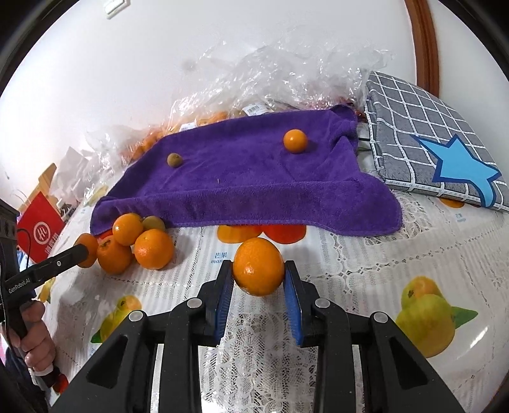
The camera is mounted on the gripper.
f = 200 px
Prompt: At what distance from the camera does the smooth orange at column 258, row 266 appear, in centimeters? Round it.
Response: around 10 cm

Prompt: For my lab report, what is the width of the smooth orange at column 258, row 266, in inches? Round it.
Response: around 1 in

